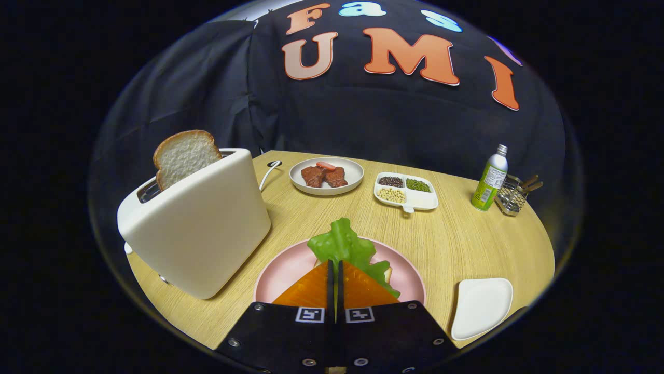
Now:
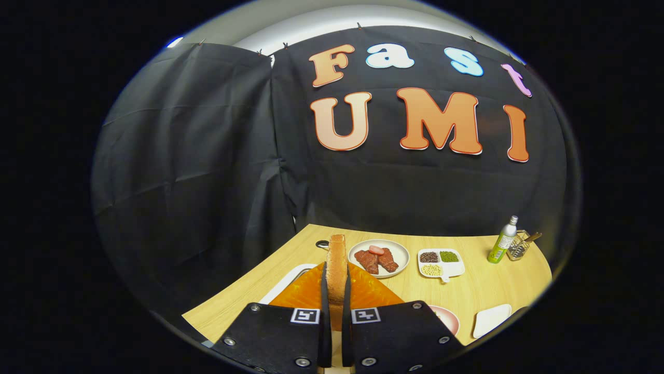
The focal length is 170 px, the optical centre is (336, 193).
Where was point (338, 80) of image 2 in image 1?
[310, 27]
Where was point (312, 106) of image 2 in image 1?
[283, 48]
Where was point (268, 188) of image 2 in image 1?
[236, 121]
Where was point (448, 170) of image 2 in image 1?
[420, 96]
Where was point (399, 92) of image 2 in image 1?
[366, 30]
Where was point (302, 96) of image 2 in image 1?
[276, 43]
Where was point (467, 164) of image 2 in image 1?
[443, 94]
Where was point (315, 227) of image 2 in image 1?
[274, 152]
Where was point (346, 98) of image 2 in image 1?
[314, 38]
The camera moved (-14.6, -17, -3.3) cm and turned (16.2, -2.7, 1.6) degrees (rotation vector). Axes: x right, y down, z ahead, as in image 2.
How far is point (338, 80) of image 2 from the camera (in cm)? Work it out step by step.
Match in image 1: (310, 27)
Lens distortion: too large to triangulate
Depth ≈ 69.2 cm
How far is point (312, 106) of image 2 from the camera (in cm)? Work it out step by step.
Match in image 1: (283, 48)
Lens distortion: too large to triangulate
Depth ≈ 81.2 cm
